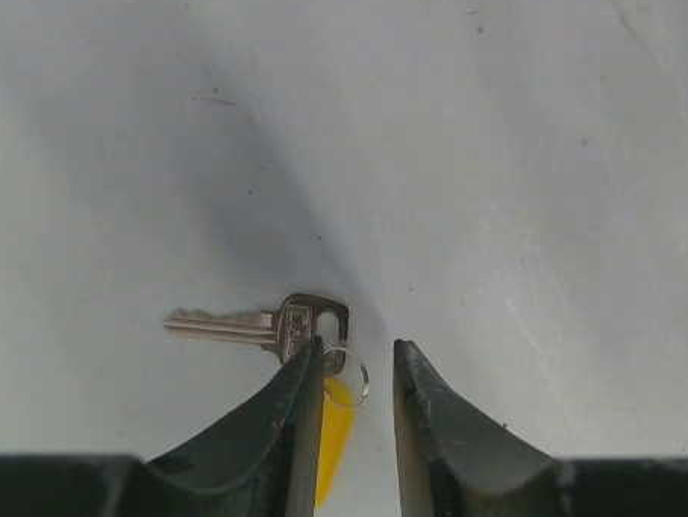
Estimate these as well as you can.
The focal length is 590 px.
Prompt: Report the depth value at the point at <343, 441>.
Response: Close to 17.6 cm.

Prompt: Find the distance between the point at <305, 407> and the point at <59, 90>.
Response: The distance is about 11.0 cm.

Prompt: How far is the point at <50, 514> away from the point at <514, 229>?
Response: Approximately 14.0 cm.

